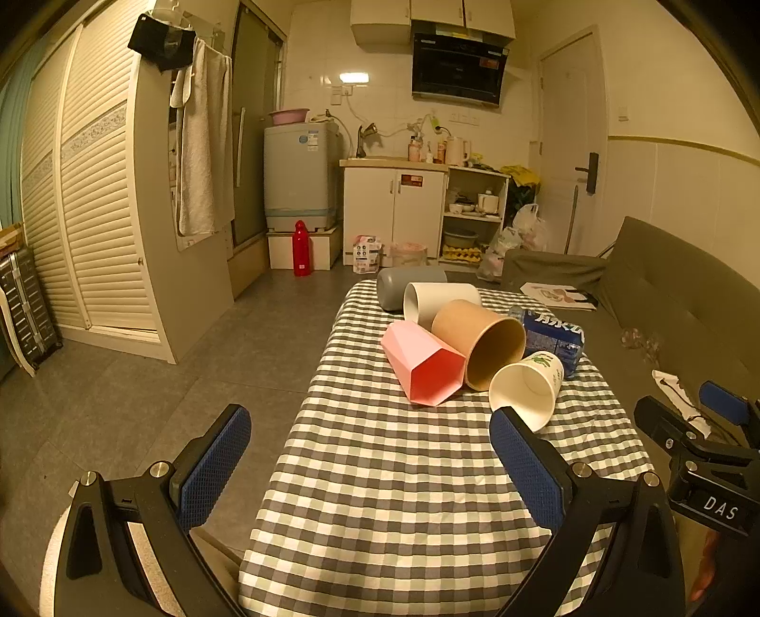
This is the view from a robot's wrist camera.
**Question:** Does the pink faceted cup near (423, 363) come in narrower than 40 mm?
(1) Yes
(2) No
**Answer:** 2

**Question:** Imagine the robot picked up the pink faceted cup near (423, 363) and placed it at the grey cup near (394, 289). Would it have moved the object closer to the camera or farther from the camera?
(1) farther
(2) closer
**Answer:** 1

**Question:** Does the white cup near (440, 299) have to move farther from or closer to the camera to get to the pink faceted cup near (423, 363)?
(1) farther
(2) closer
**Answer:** 2

